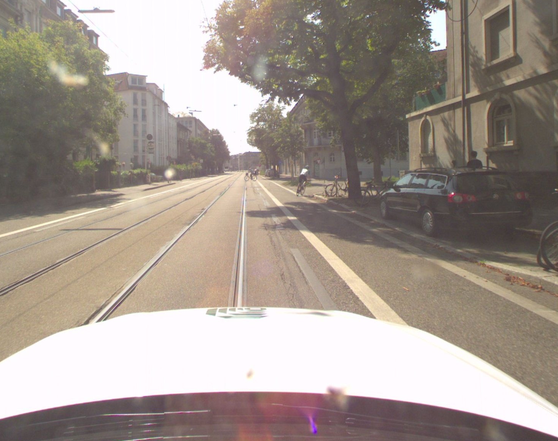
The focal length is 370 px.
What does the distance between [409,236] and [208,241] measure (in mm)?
4521

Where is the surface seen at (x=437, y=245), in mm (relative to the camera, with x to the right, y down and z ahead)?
(3031, 427, 7867)

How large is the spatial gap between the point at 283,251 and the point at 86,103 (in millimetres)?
19563

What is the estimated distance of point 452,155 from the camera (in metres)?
16.9

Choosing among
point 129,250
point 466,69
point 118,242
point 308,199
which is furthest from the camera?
point 308,199

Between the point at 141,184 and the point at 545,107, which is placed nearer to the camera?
the point at 545,107

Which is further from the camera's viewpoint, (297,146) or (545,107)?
(297,146)

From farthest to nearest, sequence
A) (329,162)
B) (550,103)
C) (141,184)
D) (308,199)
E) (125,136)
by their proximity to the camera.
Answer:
(125,136) → (329,162) → (141,184) → (308,199) → (550,103)

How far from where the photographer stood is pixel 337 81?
1581cm

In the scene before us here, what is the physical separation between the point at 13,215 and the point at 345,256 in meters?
12.8

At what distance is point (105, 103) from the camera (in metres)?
21.3

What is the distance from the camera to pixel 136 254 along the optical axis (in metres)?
6.45

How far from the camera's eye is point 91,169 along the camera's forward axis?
80.5 ft

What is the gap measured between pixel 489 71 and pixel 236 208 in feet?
34.4

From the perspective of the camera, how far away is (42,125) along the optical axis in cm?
1664

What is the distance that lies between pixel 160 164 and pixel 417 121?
193 ft

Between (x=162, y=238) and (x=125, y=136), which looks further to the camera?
(x=125, y=136)

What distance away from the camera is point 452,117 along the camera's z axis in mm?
16576

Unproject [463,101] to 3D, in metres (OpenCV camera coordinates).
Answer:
(7.36, -4.82, 15.62)

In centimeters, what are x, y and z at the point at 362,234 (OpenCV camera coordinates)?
(184, 27, 896)

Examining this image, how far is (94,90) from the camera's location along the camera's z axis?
23234 mm

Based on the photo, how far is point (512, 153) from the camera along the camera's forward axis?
13364 millimetres

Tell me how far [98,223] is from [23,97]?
10.6 meters
